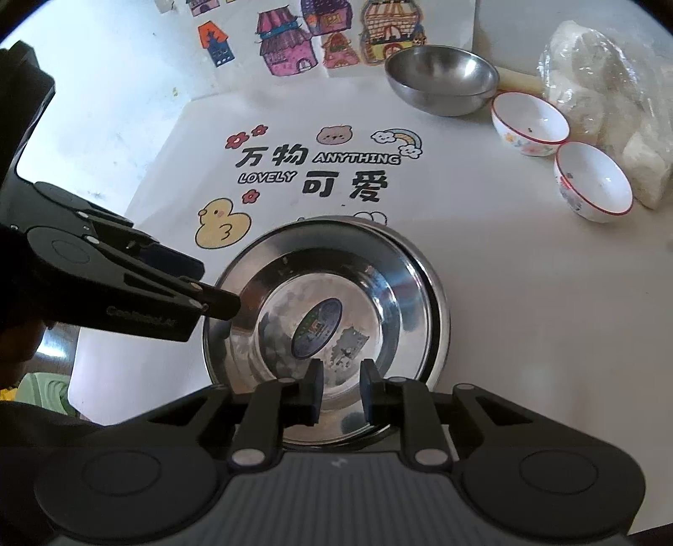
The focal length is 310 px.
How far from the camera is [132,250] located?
16.5cm

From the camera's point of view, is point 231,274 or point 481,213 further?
point 481,213

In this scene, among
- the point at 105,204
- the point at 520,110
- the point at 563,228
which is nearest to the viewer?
the point at 563,228

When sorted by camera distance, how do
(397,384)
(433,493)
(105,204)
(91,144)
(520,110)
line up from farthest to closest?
(105,204)
(91,144)
(520,110)
(397,384)
(433,493)

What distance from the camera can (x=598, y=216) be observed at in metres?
0.20

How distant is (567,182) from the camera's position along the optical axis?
0.674 feet

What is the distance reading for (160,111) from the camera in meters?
0.45

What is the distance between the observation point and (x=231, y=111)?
38.1cm

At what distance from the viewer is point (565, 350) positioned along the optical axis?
0.630ft

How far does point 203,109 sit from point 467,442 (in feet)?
1.75

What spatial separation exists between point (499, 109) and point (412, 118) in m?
0.10

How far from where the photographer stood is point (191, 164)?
35.2 centimetres

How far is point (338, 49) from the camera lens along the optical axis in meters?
0.33

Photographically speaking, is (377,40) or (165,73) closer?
(377,40)

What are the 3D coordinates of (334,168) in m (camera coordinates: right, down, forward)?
(-0.006, -0.124, 0.299)

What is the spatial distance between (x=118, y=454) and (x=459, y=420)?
0.278 ft

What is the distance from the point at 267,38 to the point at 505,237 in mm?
396

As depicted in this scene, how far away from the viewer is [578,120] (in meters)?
0.23

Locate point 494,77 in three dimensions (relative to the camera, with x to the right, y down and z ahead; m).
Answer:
(0.169, -0.234, 0.251)

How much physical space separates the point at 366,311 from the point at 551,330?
150mm

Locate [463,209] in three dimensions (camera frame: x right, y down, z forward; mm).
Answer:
(109, -72, 255)

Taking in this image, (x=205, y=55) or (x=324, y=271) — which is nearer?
(x=324, y=271)

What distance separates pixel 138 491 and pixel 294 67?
48.7 cm
